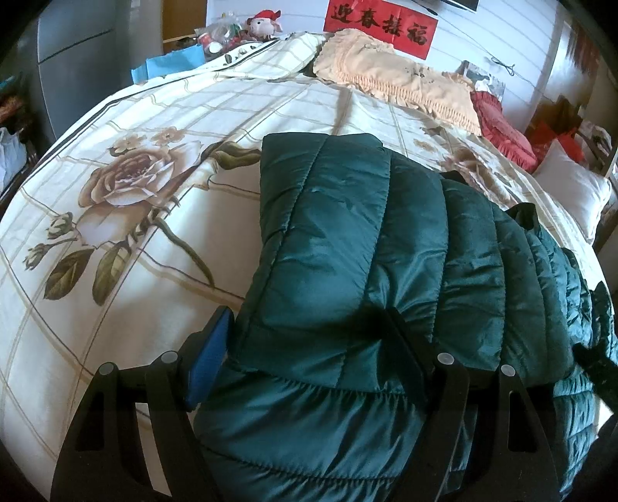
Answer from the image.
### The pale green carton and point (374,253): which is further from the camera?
I don't see the pale green carton anywhere in the frame.

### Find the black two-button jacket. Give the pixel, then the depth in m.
I can't tell, because I don't see any black two-button jacket.

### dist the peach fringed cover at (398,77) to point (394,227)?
Point (394,227) lies at a distance from the peach fringed cover at (398,77) of about 0.817 m.

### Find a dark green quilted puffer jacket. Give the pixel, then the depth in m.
(386,251), 0.112 m

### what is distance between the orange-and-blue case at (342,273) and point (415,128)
I can't find the orange-and-blue case in this picture.

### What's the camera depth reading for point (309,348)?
Along the camera's viewing axis, point (309,348) is 0.096 m out.

